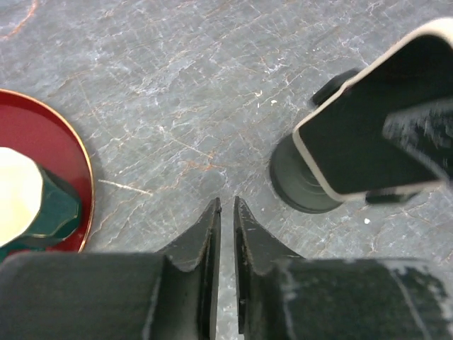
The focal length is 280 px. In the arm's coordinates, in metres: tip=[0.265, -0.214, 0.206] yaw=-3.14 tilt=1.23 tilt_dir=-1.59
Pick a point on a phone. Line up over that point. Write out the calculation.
Phone: pixel (342, 144)
Going straight down, the gripper lands at: (217, 242)
Gap right in the image ≈ 0.083 m
Gap up in the image ≈ 0.052 m
Image right, in the arm's axes = (cos(yaw), sin(yaw)) = (cos(-3.14), sin(-3.14)) = (-1.000, -0.002)
Image up, in the arm's axes = (-sin(yaw), cos(yaw)) = (0.002, -1.000)
Move = gap right × image right + gap up × image up = 0.083 × (-1.000, -0.002) + 0.052 × (0.002, -1.000) = (-0.083, -0.052) m
New position = tip + move = (0.265, -0.214) + (-0.083, -0.052) = (0.182, -0.266) m
Distance to move = √((-0.083)² + (-0.052)²) = 0.098 m
Lined up to begin with (within 0.02 m)? 0.098 ≥ 0.02, so no
